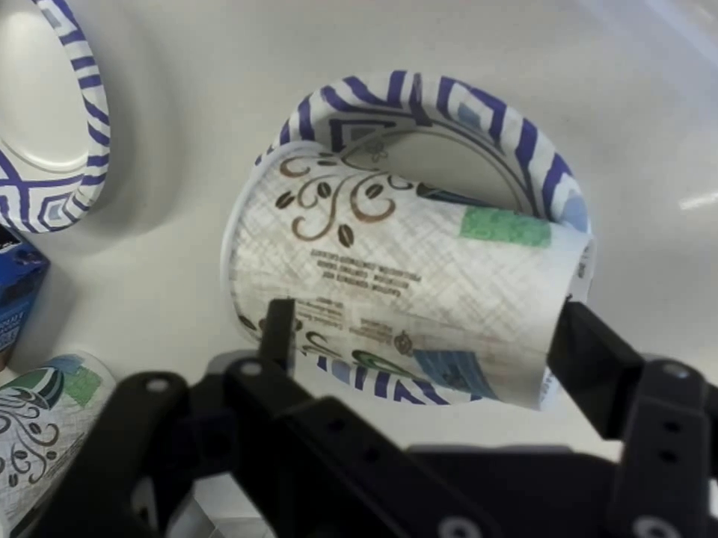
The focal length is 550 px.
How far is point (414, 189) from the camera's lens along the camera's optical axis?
18.9 centimetres

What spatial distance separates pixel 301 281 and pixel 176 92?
5.80 inches

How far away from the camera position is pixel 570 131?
224 mm

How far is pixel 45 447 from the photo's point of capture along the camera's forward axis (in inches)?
12.95

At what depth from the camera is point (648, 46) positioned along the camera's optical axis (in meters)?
0.204

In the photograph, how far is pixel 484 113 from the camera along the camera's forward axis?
0.194 metres

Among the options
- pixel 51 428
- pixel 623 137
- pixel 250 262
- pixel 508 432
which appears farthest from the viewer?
pixel 51 428

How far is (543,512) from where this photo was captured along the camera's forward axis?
0.276 feet

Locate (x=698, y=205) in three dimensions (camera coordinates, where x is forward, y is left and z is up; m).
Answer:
(0.222, -0.130, 0.025)

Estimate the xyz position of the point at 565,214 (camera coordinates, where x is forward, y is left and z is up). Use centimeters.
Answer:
(20.1, -7.3, 1.9)

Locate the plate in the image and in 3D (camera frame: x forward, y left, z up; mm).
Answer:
(529, 146), at (195, -58, 43)

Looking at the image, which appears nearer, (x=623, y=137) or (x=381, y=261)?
(x=381, y=261)

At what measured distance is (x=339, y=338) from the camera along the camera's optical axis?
0.187 m

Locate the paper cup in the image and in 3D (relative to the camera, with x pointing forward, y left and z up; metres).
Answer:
(405, 262), at (0.170, -0.014, 0.002)

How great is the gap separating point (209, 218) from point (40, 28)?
134 millimetres

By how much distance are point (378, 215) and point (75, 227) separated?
24.6 cm

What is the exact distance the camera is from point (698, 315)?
0.241m

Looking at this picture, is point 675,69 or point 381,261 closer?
point 381,261

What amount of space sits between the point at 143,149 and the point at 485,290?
0.709 ft
